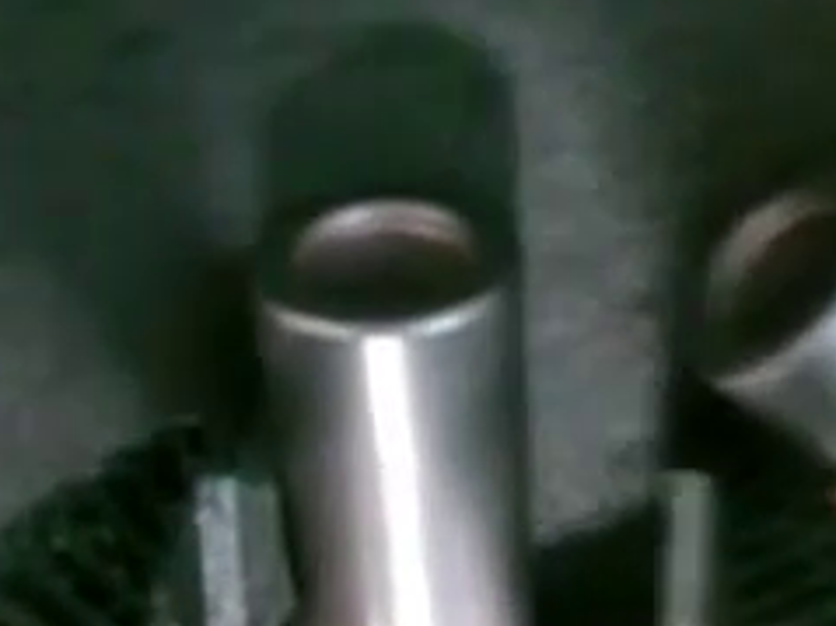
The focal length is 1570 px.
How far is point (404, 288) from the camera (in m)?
0.10
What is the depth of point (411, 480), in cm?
10.1
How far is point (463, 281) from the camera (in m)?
0.10
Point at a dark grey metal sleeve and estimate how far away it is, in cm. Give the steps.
Location: (386, 295)
Edges: (277, 468), (521, 448)
Size in pixels = √((521 − 277)² + (468 − 448)²) = 245 px
True size ≈ 1.6 cm
Distance = focal length × true size ÷ size in pixels = 1570 × 1.6 ÷ 245 = 10.3 cm
